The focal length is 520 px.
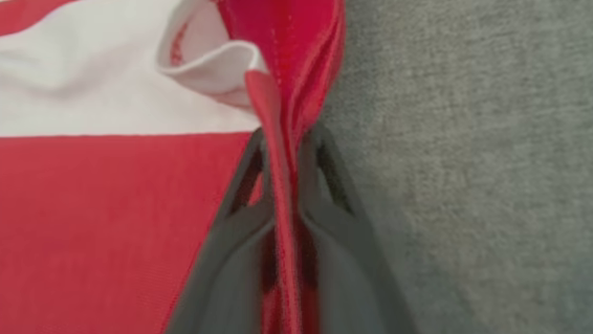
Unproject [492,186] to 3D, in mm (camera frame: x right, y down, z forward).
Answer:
(35, 3, 95)

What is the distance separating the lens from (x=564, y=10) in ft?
0.31

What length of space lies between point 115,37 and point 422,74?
0.07m

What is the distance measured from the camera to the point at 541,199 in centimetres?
9.2

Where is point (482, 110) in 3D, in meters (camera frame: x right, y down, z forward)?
(0.034, -0.011, 0.097)

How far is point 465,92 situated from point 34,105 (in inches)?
4.12

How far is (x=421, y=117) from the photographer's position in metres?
0.10

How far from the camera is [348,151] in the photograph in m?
0.10

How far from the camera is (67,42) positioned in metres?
0.12

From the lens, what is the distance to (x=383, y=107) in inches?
4.07

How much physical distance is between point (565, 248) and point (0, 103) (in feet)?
0.44

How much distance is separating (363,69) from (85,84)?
0.219 feet

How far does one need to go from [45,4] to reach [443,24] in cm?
10.4

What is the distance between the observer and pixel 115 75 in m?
0.12

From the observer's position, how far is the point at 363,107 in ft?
0.34

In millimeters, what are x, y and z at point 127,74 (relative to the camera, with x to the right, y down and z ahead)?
(-40, -21, 117)

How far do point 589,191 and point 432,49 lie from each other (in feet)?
0.12

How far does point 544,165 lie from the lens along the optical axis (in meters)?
0.09
